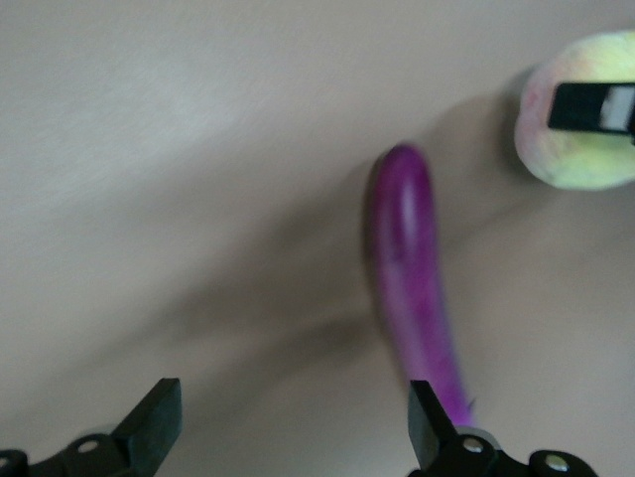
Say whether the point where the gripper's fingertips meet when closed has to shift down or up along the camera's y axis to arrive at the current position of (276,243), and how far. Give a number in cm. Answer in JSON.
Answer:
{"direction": "up", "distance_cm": 6.2}

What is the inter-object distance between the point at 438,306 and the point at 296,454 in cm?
14.1

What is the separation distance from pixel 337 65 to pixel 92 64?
0.418 ft

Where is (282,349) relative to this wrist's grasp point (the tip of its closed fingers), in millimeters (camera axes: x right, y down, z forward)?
(-14, 6, 81)

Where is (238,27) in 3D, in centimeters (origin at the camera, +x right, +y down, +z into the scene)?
(-4.3, -11.4, 20.2)

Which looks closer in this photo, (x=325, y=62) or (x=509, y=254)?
(x=325, y=62)

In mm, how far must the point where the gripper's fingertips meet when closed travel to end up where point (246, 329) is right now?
81

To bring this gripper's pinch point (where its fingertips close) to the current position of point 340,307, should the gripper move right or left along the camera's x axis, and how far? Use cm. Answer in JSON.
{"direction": "right", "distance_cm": 2.4}

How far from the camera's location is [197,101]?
204 millimetres

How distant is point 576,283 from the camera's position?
0.305 metres

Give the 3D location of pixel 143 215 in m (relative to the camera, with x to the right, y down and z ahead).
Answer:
(-0.096, -0.015, 0.208)

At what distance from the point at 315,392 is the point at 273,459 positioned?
55 mm

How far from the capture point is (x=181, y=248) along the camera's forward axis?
21.7 centimetres

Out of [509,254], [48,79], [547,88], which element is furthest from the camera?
[509,254]

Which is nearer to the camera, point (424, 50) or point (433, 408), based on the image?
point (433, 408)

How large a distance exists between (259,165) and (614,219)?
282 millimetres

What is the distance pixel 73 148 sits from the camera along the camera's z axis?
193 mm

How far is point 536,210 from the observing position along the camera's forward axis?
27.9 centimetres

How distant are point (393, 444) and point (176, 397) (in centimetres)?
19.8

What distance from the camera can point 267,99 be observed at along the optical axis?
8.41 inches

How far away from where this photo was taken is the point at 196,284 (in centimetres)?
22.3

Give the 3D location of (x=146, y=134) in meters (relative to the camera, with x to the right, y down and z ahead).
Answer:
(-0.091, -0.057, 0.201)

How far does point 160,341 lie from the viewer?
22.4 centimetres

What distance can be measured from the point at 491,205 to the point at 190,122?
203 mm

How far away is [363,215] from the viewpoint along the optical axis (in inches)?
9.57

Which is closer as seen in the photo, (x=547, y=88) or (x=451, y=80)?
(x=547, y=88)

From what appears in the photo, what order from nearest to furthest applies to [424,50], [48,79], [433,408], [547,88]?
[433,408] < [48,79] < [547,88] < [424,50]
